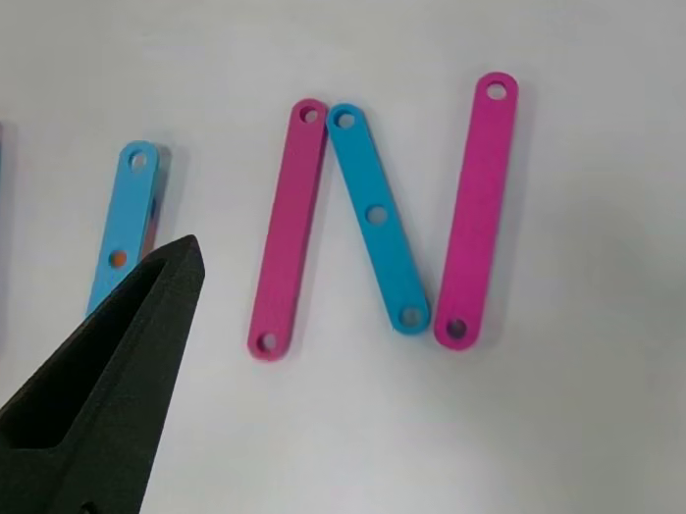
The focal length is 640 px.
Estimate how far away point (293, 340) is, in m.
0.290
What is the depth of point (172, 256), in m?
0.118
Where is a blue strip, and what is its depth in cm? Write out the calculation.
Position in the image: (399, 284)
Edge pixels: (341, 104), (416, 333)
Span in pixels = sqrt((416 - 341)^2 + (333 - 104)^2) = 241 px
True span: about 11.6 cm
Depth = focal length * true span / span in pixels = 640 * 11.6 / 241 = 30.8 cm
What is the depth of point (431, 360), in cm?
28.0
